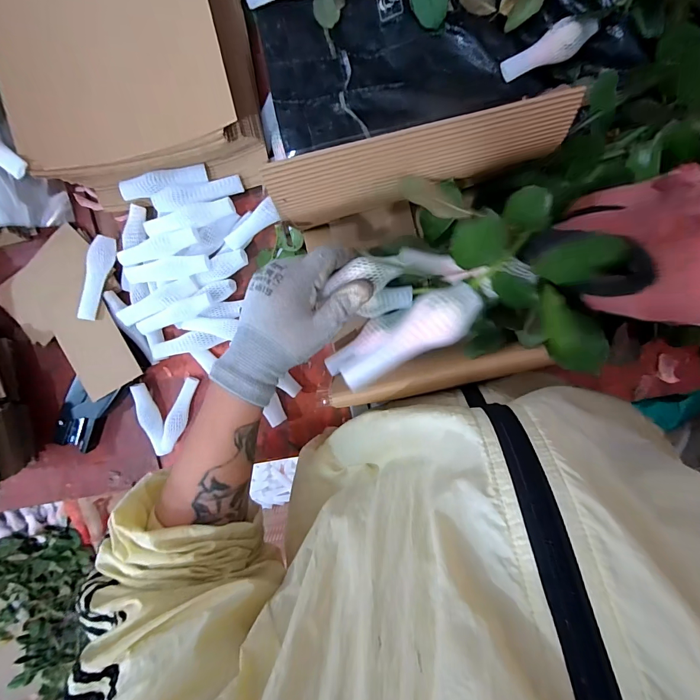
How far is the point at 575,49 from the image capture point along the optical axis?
38.3 cm

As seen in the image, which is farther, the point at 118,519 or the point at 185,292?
the point at 185,292

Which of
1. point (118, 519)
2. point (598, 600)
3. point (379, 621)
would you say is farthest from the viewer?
point (118, 519)

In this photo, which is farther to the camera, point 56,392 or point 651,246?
point 56,392

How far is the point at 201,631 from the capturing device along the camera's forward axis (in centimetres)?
22.1

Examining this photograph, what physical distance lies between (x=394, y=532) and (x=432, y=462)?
2.10 inches

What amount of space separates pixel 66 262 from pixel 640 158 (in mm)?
585

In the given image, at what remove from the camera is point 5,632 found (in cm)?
162.2

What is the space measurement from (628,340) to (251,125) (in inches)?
20.08

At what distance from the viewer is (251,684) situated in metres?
0.19

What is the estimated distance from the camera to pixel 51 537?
1.16 meters

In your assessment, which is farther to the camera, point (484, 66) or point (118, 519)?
point (484, 66)

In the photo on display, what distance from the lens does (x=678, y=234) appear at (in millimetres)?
183

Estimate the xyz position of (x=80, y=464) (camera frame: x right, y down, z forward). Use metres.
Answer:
(-0.366, 0.155, 0.501)

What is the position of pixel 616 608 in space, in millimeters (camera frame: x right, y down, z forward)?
(98, 95, 135)

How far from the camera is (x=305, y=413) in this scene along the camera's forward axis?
0.48m

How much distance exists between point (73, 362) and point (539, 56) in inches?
24.91

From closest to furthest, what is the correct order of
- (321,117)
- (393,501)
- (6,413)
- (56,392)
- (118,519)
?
(393,501), (118,519), (321,117), (6,413), (56,392)

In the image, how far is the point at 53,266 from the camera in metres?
0.45

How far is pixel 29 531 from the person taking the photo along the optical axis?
3.720ft

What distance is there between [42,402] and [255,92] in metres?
0.50

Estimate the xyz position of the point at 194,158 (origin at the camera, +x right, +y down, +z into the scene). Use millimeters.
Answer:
(-169, -209, 401)

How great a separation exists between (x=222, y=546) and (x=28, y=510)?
49.33 inches
